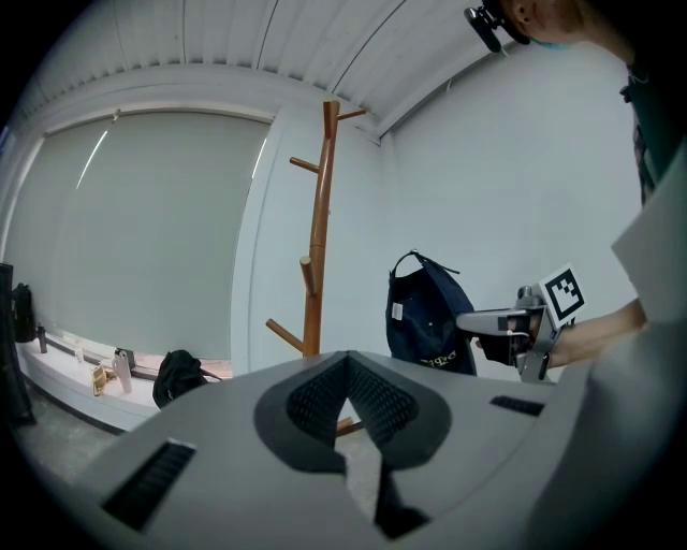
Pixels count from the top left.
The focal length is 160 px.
- camera distance: the cap at column 428, row 323 less than the stand at column 319, row 237?
[A] Yes
[B] No
- [A]
- What's the depth to the surface at column 210, row 300?
[A] 793 millimeters
[B] 394 millimeters
[C] 559 millimeters
[D] 277 millimeters
- [A]
- what is distance between the stand at column 319, row 237 and the cap at column 428, row 323
[A] 534 millimeters
[B] 260 millimeters
[C] 1100 millimeters
- [B]
- Please tell me the depth of the surface at column 274, row 261 as seen from the camera.
[A] 871 millimeters
[B] 1900 millimeters
- [A]
- which of the surface at column 448, row 333 and the surface at column 289, row 147 does the camera see from farther away
[A] the surface at column 289, row 147
[B] the surface at column 448, row 333
- [A]
- Please report the distance between the lens and the surface at column 263, row 149.
[A] 1296 millimeters
[B] 841 millimeters
- [B]
- Given the surface at column 227, row 339 and the surface at column 338, row 163, return the one farther from the camera.
[A] the surface at column 227, row 339
[B] the surface at column 338, row 163
- [B]
- Distance from the surface at column 210, row 300 to the surface at column 227, row 339?
[A] 148 millimeters
[B] 820 millimeters
[C] 464 millimeters
[D] 262 millimeters
- [D]
